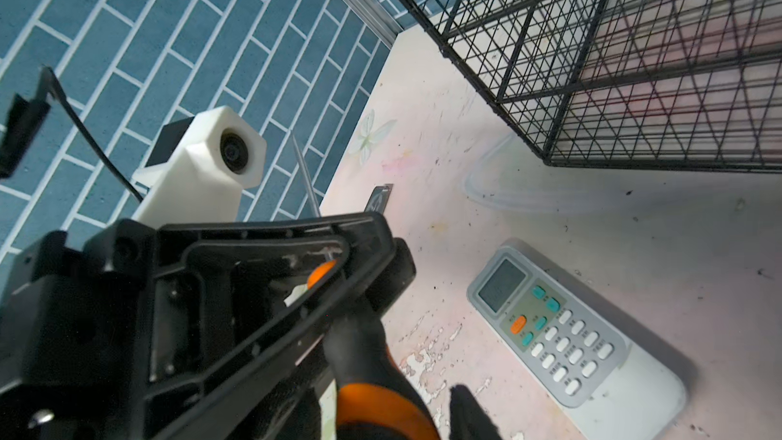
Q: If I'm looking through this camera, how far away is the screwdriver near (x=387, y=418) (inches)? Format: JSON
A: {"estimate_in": 3}
